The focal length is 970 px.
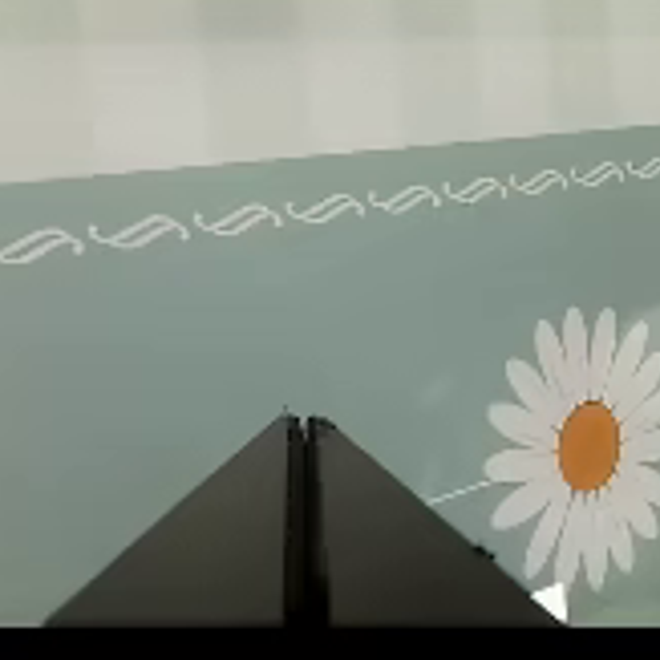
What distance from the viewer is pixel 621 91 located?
1.358 ft

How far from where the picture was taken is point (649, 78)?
423mm

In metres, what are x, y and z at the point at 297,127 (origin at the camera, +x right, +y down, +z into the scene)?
(-0.011, -0.068, 0.326)

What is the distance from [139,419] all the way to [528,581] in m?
0.187

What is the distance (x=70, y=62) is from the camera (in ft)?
0.925

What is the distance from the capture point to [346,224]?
13.36 inches

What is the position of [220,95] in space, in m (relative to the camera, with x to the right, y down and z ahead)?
(-0.035, -0.075, 0.309)

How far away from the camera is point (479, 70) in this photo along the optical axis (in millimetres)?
369

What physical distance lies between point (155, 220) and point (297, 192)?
2.08 inches

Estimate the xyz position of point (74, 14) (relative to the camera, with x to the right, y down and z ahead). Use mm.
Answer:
(-75, -93, 281)

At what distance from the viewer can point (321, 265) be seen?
33.5 centimetres

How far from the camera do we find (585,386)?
41.1cm

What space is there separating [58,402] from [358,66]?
0.505ft

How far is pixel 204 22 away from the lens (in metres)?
0.305

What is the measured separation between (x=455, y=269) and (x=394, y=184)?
0.042 metres

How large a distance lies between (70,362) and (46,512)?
0.145 feet

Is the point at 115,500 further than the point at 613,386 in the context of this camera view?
No

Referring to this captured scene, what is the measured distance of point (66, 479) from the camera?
0.288m

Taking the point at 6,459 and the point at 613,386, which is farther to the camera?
the point at 613,386

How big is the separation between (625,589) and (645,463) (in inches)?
2.19
